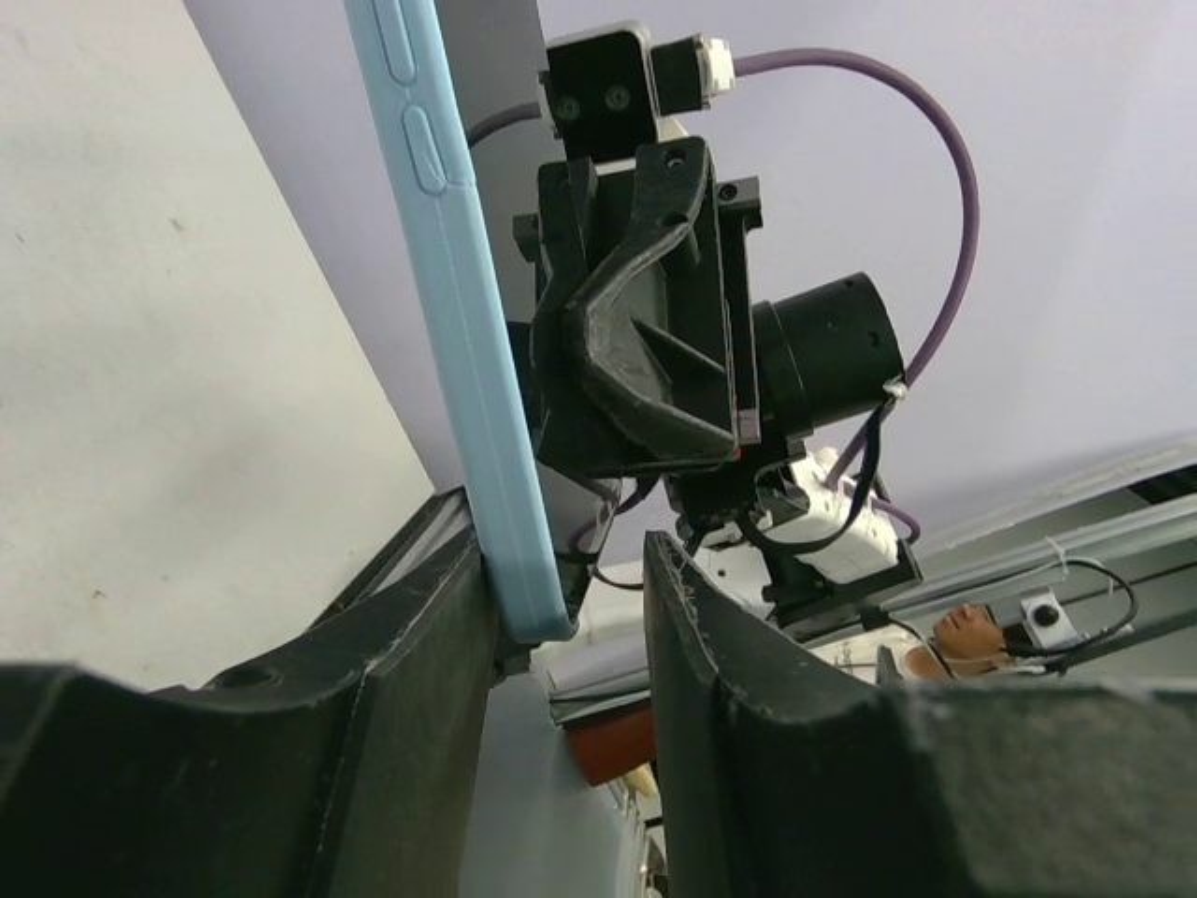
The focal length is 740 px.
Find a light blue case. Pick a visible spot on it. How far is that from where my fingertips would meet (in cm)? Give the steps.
Where the fingertips would meet: pixel (569, 542), depth ≈ 14.9 cm
Light blue case: pixel (397, 32), depth ≈ 9.7 cm
Ahead = object depth - fingertip depth = 9.7 - 14.9 = -5.2 cm
Right of the fingertips ≈ -2.1 cm
Down from the fingertips ≈ -7.4 cm
Straight-line distance = √(ahead² + right² + down²) = √((-5.2)² + (-2.1)² + (-7.4)²) = 9.3 cm
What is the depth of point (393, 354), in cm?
82.4
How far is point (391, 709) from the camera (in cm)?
7.6
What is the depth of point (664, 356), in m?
0.20
